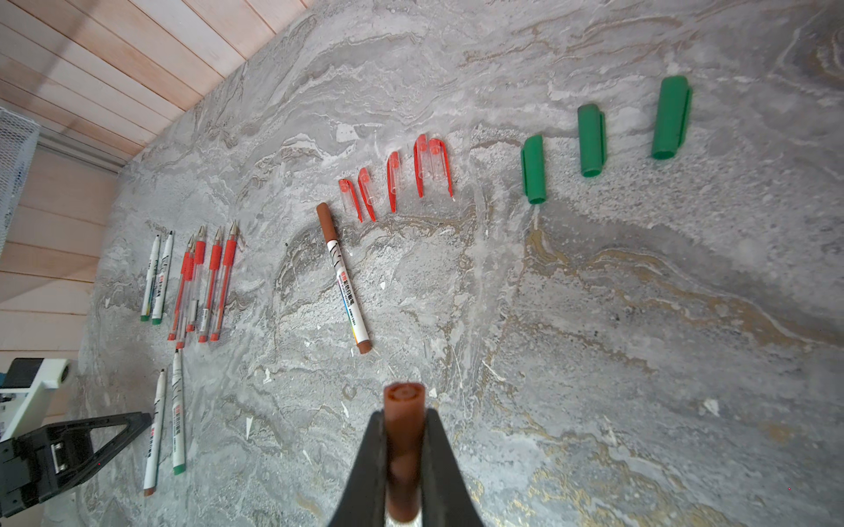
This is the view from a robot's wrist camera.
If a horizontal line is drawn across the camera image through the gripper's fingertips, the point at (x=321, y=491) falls below it.
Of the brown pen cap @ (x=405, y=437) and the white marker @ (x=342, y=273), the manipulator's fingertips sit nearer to the brown pen cap.
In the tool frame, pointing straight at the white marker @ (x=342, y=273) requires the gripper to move down.
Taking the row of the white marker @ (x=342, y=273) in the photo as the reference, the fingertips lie below it.
